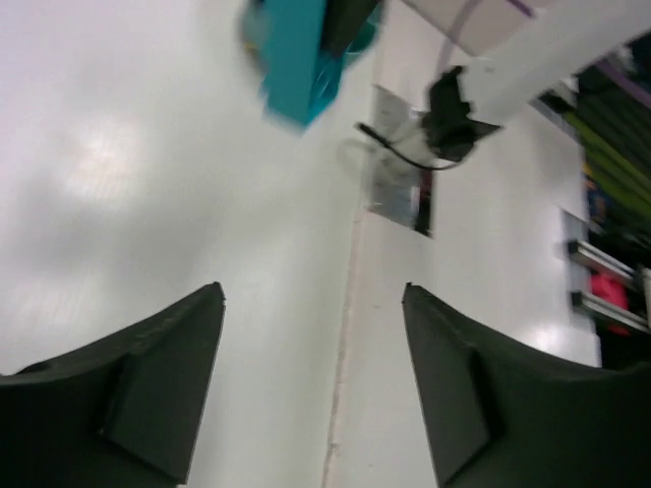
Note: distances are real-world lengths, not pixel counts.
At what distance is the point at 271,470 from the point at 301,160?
0.34 metres

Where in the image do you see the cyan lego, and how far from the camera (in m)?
(300,61), 0.140 m

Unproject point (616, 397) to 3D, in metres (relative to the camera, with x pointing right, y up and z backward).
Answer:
(0.032, -0.017, -0.044)

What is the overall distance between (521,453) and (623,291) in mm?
1035

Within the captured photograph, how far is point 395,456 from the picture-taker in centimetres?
46.0

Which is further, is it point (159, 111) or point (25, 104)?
point (159, 111)

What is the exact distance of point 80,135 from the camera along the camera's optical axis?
357mm

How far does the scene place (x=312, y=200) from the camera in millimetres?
483

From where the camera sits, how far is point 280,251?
44.2 cm

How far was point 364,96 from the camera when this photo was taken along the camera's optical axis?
574mm

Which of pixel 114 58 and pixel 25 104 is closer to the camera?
pixel 25 104

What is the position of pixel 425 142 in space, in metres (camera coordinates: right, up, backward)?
(0.120, 0.127, -0.497)

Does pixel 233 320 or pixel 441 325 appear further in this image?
pixel 233 320

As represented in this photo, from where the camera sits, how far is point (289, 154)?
0.48m

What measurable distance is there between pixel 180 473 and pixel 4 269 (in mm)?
292

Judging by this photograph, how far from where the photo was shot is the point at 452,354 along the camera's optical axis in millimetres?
91

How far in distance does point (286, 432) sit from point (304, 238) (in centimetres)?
20.8

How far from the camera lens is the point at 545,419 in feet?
0.17
